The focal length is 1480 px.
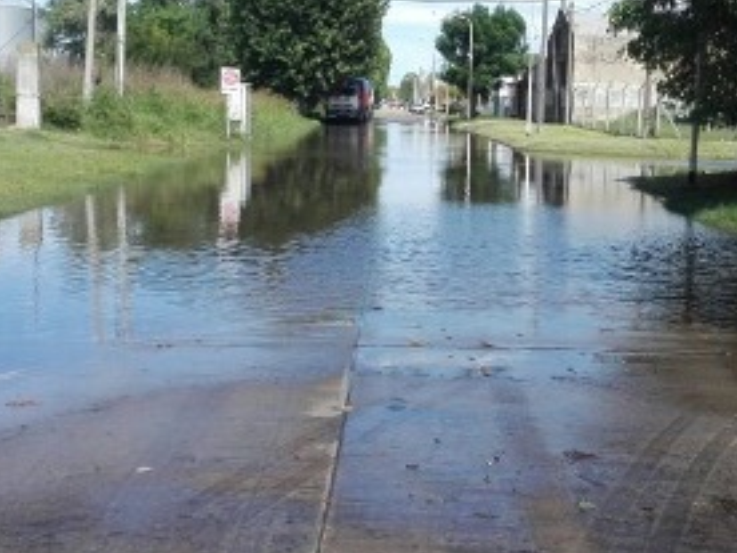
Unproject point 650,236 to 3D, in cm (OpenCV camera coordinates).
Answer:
(370, -53, 1931)

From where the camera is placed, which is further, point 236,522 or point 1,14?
point 1,14

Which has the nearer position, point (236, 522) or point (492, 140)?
point (236, 522)

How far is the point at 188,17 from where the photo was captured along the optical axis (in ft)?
248

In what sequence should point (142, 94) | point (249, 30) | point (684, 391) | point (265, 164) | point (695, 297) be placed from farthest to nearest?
point (249, 30)
point (142, 94)
point (265, 164)
point (695, 297)
point (684, 391)

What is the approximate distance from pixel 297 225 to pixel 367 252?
3358 mm

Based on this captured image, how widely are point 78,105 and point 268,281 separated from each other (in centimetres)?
3025

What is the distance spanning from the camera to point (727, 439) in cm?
777

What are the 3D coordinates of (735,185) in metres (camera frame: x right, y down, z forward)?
(6.80, -1.68, 27.15)

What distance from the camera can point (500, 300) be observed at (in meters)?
13.1

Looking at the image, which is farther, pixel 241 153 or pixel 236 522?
pixel 241 153

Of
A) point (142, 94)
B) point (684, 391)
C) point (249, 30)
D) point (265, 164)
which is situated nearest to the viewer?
point (684, 391)

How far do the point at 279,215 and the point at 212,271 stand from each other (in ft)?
22.8

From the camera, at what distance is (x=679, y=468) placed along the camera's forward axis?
714 centimetres

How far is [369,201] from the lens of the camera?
2498cm

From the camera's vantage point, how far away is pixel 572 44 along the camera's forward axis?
76.9 meters

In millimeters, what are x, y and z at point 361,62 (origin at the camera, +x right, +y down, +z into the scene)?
(-318, -10477, 72776)

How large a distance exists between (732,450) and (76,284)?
25.7 ft

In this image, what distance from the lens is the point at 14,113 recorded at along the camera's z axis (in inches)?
1699

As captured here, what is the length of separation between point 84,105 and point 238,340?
110 feet

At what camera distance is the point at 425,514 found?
6.33 meters

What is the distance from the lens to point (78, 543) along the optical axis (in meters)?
5.97

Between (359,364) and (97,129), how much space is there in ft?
110
